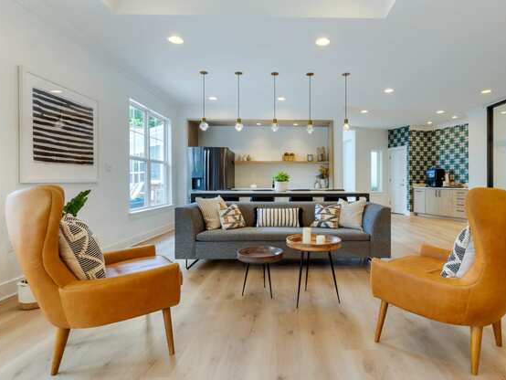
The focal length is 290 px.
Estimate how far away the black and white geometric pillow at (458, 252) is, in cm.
164.3
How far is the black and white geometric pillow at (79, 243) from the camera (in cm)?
157.0
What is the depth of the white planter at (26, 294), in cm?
226.6
